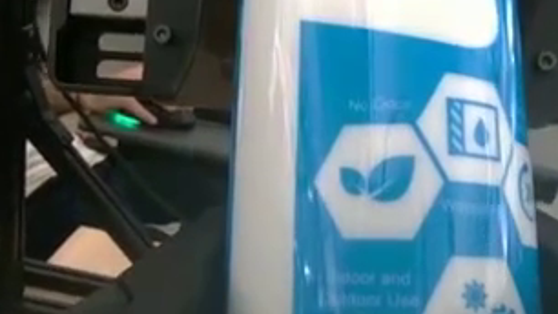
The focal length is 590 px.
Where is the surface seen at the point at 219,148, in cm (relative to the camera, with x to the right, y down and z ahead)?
(-9.0, -1.4, 91.5)

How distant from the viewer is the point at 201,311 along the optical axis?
0.08 m

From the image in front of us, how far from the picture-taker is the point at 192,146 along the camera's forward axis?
0.91 metres

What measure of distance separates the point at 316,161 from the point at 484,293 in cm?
2.7

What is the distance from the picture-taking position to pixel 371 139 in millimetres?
78

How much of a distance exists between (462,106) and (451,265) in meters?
0.02

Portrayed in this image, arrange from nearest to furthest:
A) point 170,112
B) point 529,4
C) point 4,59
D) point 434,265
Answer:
point 434,265 → point 529,4 → point 4,59 → point 170,112

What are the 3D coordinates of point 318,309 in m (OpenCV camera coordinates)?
(0.005, 0.019, 0.076)

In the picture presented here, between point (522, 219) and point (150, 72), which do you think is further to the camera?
point (150, 72)

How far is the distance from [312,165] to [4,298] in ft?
1.97

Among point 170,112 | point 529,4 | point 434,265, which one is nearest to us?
point 434,265

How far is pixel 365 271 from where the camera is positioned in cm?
7.5

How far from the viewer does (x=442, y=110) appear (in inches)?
3.13

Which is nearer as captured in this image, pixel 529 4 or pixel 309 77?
pixel 309 77

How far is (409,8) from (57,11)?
0.13 metres

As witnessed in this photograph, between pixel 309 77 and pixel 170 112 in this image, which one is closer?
pixel 309 77

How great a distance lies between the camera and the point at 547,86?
153 mm

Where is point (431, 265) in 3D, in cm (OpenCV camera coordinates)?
(1.9, 1.4, 7.5)

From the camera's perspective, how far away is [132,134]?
0.90 m

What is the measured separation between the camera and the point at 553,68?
0.15 m

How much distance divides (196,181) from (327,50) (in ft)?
2.81

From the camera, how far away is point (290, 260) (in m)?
0.08
